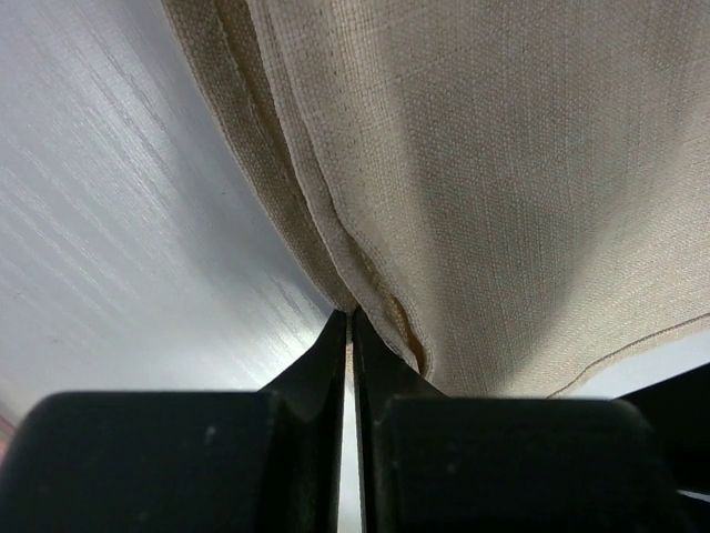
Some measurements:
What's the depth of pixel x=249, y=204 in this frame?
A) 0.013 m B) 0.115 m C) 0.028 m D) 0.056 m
B
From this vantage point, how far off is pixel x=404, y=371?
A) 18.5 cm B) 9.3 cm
B
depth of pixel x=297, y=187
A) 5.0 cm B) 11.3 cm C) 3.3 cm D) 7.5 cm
B
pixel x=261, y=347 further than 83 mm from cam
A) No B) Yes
B
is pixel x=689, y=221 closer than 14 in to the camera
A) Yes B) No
A
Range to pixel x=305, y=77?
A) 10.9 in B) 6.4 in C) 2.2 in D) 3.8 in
D
